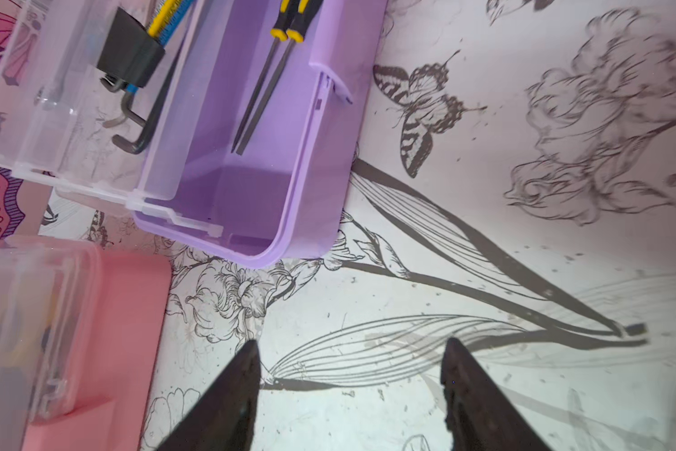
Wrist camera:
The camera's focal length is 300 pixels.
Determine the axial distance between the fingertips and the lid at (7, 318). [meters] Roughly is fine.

That'd be 0.08 m.

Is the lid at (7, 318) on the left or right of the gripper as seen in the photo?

I'd say left.

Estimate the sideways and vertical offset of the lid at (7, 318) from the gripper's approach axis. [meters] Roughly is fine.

Move the gripper 0.24 m to the left and 0.08 m down.

